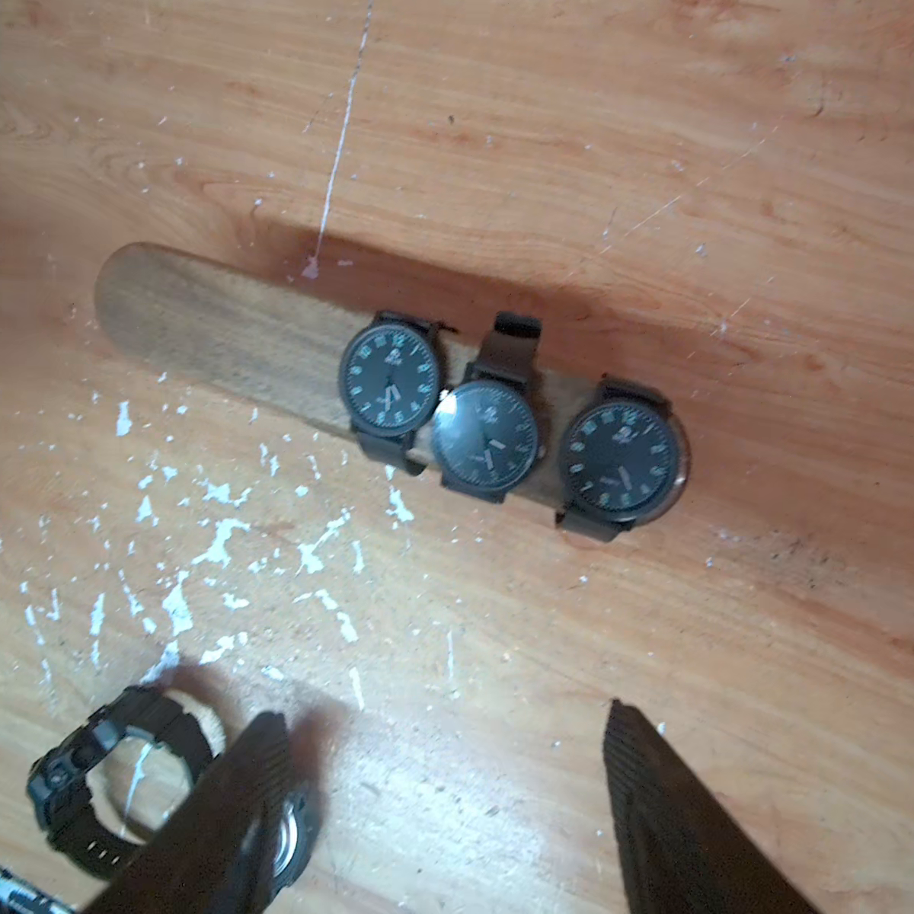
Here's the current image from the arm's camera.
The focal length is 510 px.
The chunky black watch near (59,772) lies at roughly 22.5 centimetres from the camera.
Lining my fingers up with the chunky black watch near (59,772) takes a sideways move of 17.3 centimetres left.
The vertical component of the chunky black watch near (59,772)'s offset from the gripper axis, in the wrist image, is 13.3 centimetres down.
